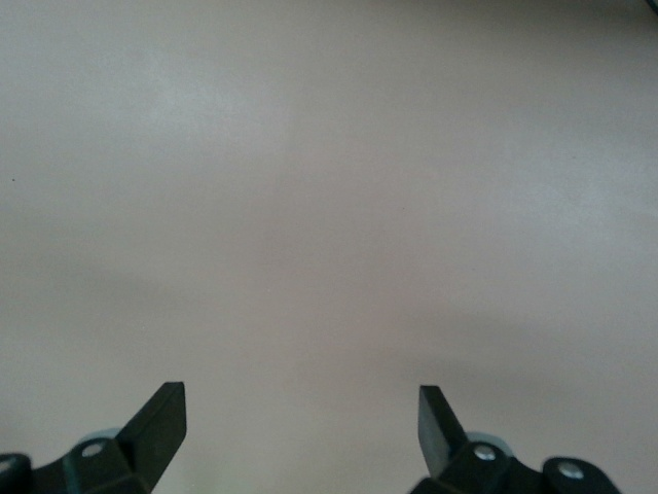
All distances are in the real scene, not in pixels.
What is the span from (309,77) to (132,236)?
332 mm

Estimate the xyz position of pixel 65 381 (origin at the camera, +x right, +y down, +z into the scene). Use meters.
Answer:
(-0.408, 0.203, 0.604)

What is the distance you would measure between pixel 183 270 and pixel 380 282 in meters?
0.282

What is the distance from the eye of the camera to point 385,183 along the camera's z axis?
1.763 ft

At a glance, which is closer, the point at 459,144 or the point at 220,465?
the point at 459,144

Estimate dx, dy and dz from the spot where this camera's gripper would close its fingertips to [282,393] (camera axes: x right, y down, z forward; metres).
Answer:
(-0.063, 0.156, 0.426)

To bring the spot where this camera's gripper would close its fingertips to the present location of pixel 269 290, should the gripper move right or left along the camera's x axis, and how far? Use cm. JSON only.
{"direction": "left", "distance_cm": 7.7}

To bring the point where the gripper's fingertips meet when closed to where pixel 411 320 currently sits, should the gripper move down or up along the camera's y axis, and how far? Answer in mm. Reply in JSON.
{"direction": "down", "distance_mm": 42}

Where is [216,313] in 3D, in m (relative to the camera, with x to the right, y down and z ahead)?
(-0.167, 0.094, 0.576)

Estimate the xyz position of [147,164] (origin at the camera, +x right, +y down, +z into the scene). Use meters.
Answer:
(-0.255, -0.117, 0.548)

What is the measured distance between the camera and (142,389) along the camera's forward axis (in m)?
0.600

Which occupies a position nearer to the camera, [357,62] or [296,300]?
[357,62]

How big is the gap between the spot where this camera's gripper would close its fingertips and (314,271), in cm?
39.7

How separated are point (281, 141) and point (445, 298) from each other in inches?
12.35

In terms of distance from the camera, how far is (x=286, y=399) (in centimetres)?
59.1

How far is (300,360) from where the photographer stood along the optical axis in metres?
0.581

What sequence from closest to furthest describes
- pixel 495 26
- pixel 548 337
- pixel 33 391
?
pixel 495 26 → pixel 548 337 → pixel 33 391

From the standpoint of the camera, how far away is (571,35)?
49.9cm

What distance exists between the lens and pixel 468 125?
521 mm

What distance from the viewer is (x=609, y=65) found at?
502 millimetres

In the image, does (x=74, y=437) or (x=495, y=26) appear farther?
(x=74, y=437)

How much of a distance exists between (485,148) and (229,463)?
1.956 ft

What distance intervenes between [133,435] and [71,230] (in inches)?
21.97

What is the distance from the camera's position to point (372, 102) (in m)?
0.522

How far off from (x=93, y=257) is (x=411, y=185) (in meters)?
0.465

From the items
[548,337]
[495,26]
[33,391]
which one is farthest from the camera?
[33,391]

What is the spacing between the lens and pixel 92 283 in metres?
0.578
